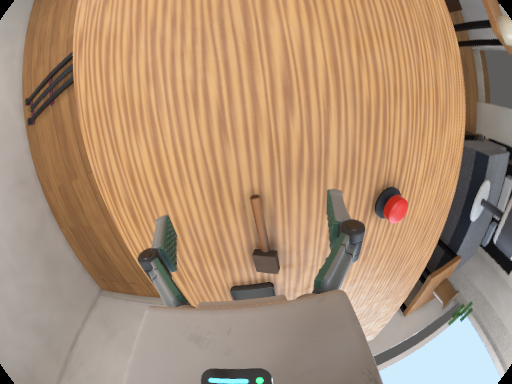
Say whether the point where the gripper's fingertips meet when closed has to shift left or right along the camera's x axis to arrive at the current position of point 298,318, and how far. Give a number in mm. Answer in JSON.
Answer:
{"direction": "right", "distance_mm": 20}

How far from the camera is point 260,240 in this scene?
31.5 cm

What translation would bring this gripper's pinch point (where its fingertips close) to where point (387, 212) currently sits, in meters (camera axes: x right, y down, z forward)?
(0.245, 0.017, 0.119)

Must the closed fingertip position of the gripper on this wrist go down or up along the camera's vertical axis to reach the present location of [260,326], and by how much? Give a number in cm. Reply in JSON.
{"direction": "down", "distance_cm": 2.1}

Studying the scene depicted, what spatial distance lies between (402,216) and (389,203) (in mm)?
41

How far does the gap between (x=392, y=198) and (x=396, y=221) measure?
45mm

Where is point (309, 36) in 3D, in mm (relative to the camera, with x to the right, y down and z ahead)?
(77, -224, 194)

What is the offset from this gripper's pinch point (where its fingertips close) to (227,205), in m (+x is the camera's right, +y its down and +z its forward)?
(-0.039, 0.002, 0.142)

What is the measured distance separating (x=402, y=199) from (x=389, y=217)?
4.1 centimetres

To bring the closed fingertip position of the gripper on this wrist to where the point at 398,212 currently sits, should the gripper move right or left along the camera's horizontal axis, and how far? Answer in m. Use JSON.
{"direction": "right", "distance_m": 0.263}

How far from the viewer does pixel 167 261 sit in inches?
4.51

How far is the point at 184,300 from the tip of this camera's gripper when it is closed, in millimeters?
91

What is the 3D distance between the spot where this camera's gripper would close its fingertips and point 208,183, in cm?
14.6

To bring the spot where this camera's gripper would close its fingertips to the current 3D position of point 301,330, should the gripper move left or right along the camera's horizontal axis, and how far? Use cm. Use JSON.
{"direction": "right", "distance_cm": 2.1}

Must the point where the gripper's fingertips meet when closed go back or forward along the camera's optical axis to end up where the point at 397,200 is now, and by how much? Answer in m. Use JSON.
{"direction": "forward", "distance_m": 0.106}

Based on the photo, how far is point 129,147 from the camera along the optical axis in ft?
0.82

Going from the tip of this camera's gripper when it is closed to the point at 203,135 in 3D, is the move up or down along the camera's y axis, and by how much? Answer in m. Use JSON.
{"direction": "up", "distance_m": 0.101}

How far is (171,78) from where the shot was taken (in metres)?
0.21

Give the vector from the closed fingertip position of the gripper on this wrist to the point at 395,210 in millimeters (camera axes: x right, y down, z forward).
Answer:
(254, 13, 106)

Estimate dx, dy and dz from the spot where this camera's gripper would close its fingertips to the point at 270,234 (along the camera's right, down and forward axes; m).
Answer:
(0.033, 0.057, 0.170)
